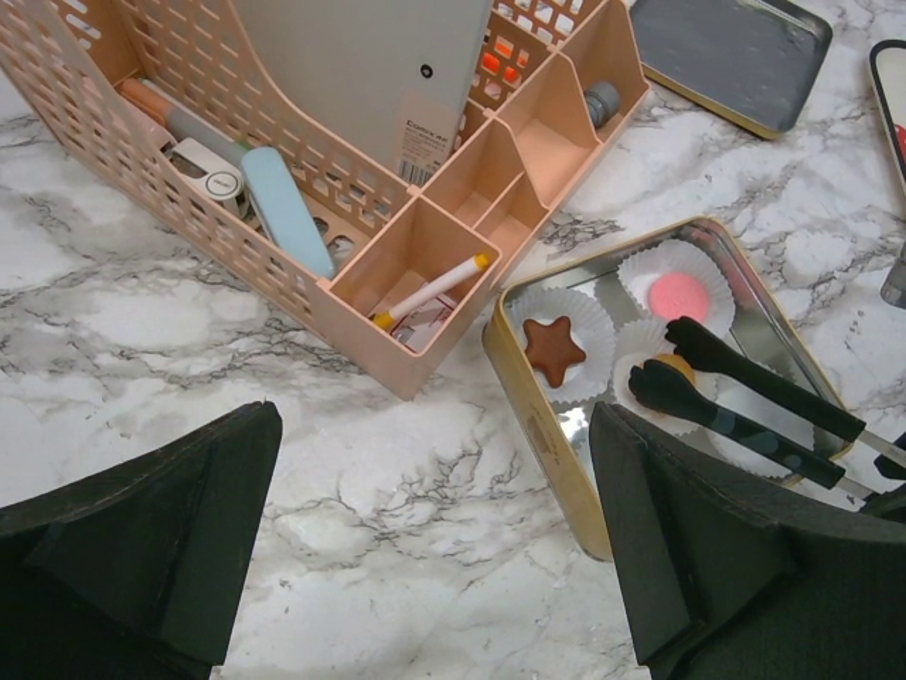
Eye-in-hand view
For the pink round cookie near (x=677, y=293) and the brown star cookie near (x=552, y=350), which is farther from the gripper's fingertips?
the pink round cookie
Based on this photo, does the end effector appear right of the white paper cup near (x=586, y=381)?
no
